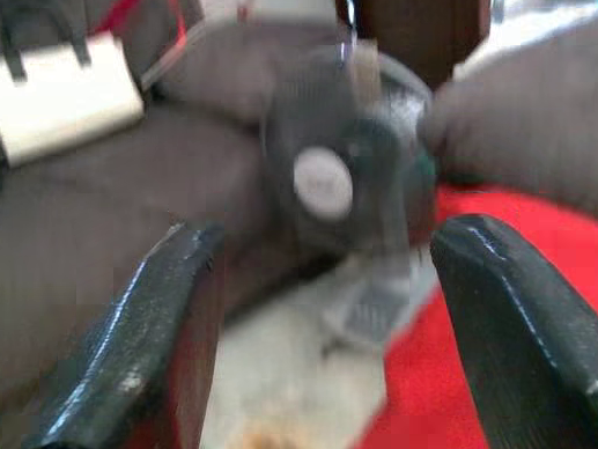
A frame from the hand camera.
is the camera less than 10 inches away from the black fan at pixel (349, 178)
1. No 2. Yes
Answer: 1
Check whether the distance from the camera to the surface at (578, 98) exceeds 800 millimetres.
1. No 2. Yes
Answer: 1
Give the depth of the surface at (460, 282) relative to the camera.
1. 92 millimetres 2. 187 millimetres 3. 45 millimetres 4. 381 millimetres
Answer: 1
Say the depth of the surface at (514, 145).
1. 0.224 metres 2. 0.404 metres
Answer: 2
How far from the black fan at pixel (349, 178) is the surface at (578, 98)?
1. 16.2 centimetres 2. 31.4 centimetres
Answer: 2
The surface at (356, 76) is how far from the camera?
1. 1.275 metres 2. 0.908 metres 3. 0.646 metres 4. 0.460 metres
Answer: 3
